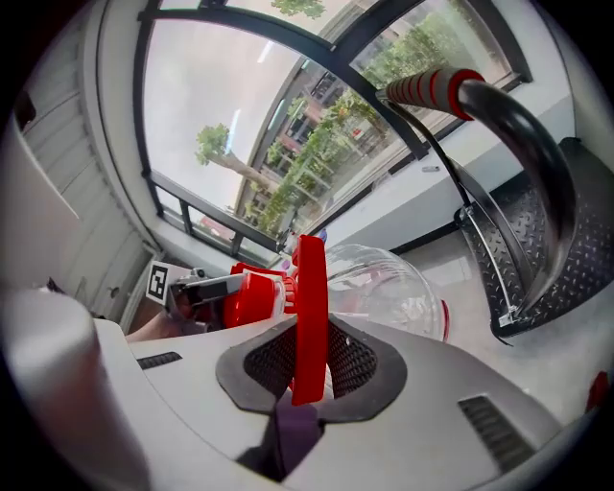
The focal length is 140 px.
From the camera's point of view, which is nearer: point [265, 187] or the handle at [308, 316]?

the handle at [308, 316]

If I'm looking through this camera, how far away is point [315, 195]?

47.5 inches

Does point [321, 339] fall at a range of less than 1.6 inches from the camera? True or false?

false

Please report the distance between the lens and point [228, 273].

85.4 inches

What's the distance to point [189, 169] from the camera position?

44.7 inches

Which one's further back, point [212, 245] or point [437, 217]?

point [212, 245]

